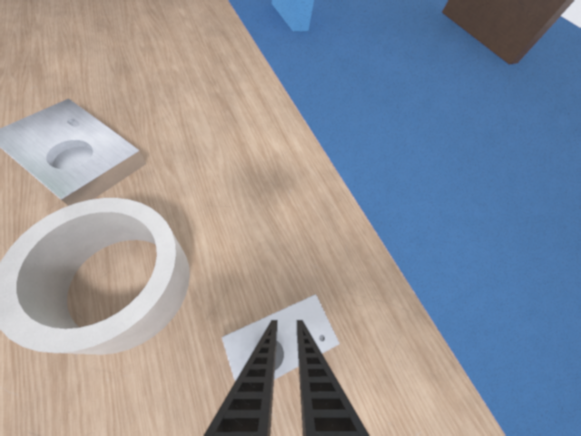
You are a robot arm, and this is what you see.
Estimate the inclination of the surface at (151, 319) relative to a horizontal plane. 90°
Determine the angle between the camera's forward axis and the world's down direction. 31°
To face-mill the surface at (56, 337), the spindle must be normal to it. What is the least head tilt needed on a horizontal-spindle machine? 90°
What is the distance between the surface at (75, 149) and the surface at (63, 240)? 11.5 centimetres
